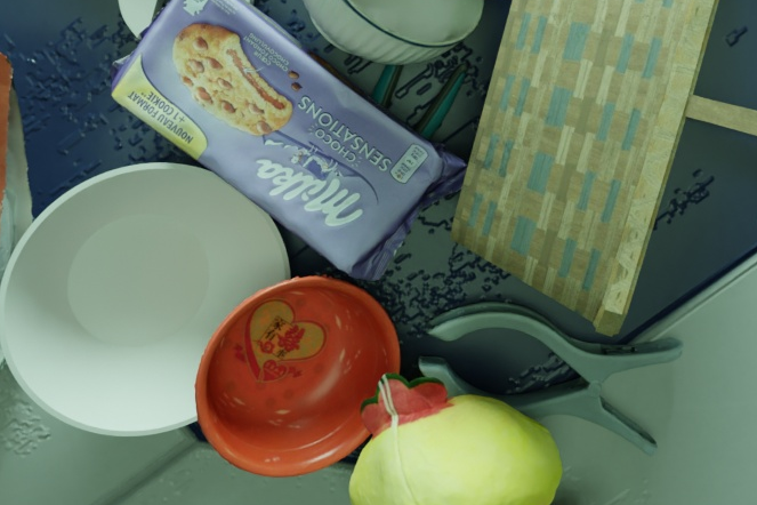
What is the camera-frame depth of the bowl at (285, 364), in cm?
64.6
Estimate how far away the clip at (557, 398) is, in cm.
66.3
